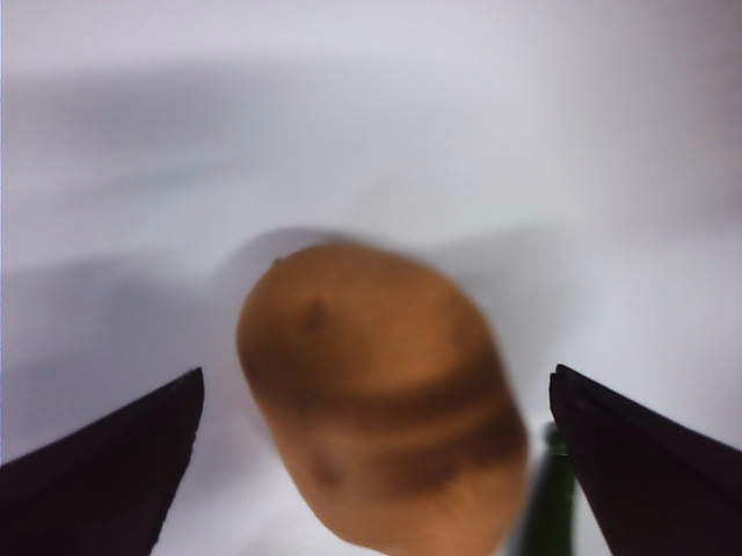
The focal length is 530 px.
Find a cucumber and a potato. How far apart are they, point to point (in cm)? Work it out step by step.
Cucumber: pixel (551, 498), depth: about 10.1 cm
Potato: pixel (383, 400), depth: about 12.3 cm
Offset across the image: about 3.5 cm
Depth offset = 12.3 - 10.1 = 2.2 cm
Distance = sqrt(offset across the image^2 + depth offset^2) = sqrt(3.5^2 + 2.2^2) = 4.1 cm
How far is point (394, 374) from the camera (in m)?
0.124
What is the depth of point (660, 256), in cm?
21.8
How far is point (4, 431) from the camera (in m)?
0.157
